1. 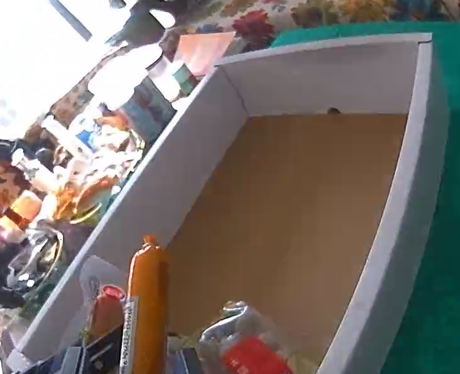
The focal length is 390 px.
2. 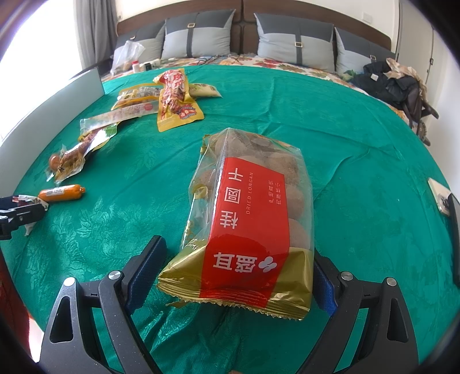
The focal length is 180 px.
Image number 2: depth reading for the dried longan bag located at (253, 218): 0.076 metres
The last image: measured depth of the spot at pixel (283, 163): 0.107 metres
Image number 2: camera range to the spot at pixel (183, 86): 0.234 metres
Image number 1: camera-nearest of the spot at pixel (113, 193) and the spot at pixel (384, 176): the spot at pixel (384, 176)
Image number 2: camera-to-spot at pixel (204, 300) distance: 0.067 metres
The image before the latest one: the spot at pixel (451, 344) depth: 0.256 metres
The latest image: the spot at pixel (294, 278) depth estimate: 0.069 metres
